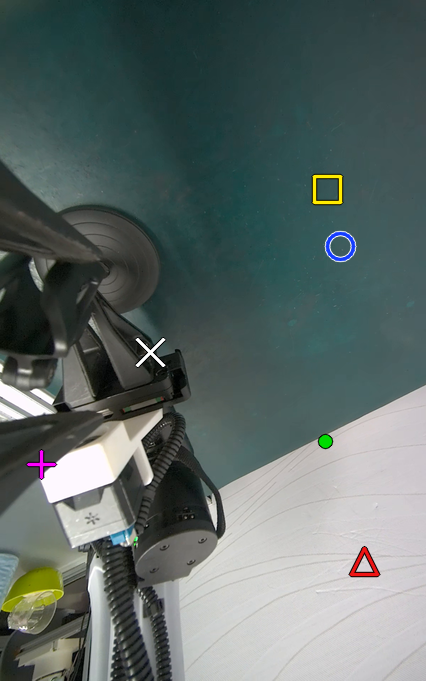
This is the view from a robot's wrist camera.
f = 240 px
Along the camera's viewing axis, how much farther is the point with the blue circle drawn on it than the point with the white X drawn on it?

Estimated 126mm.

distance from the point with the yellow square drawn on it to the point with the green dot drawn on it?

They're about 579mm apart.

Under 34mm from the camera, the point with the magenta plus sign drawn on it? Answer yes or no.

no

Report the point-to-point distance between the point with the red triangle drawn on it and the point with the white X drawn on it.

Estimated: 586mm.

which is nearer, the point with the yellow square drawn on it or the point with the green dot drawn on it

The nearer one is the point with the yellow square drawn on it.

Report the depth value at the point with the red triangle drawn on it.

Around 457mm.

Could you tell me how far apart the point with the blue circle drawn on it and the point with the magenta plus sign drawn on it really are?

362mm or so.

